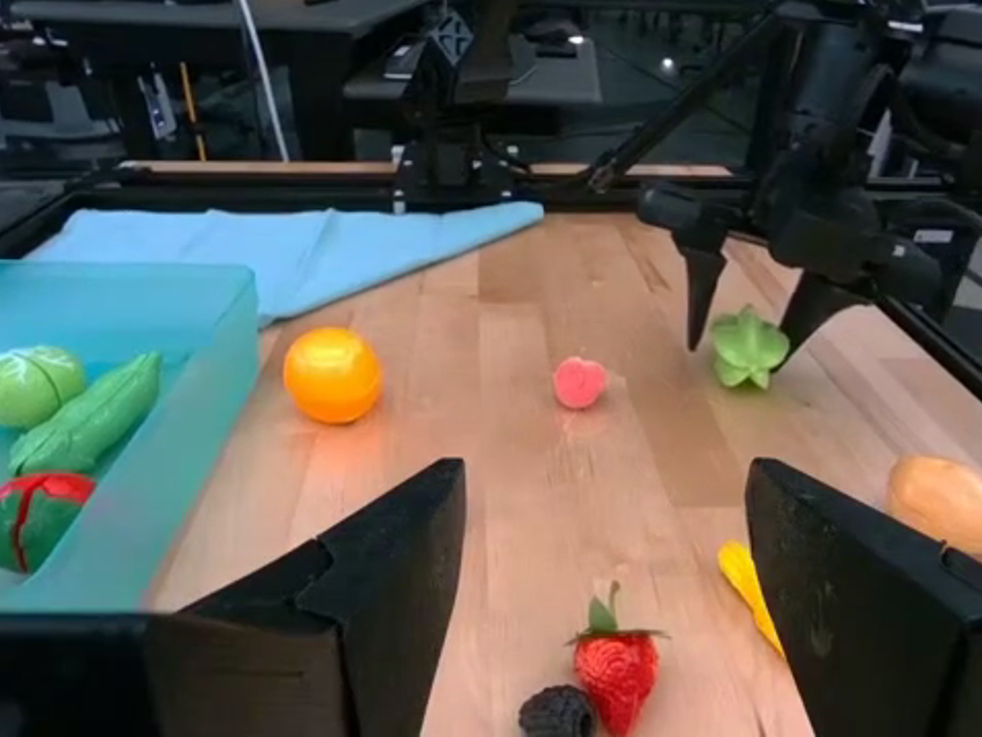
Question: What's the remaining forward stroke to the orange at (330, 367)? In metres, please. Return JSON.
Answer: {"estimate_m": 0.252}

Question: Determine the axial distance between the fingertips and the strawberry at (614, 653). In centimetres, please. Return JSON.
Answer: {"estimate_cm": 9.8}

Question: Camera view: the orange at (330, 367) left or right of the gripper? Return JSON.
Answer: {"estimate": "left"}

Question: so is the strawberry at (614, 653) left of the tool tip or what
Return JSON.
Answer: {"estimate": false}

